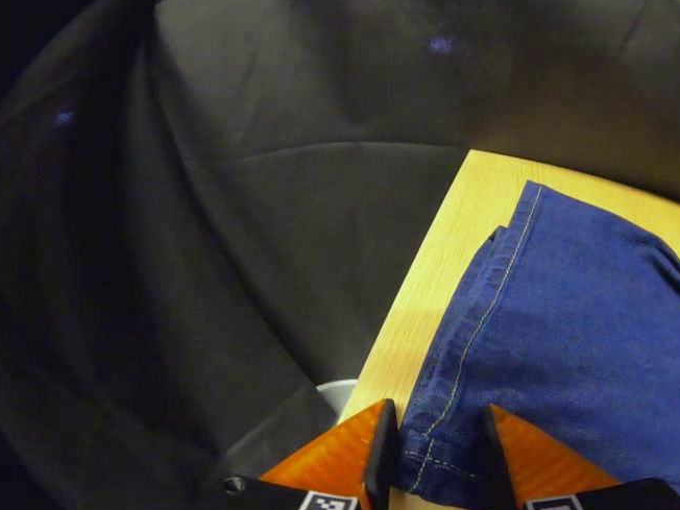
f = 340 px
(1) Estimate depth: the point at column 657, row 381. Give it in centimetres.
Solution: Measured from the camera, the point at column 657, row 381 is 10.2 centimetres away.
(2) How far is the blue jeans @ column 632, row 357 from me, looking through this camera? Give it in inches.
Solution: The depth of the blue jeans @ column 632, row 357 is 4.6 inches.
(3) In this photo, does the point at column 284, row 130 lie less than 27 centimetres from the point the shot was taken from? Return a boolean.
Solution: False
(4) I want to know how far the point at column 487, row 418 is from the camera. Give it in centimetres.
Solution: The distance from the camera to the point at column 487, row 418 is 10.5 centimetres.
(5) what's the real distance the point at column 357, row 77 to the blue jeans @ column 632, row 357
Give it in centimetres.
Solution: As the crow flies, the point at column 357, row 77 to the blue jeans @ column 632, row 357 is 38.2 centimetres.
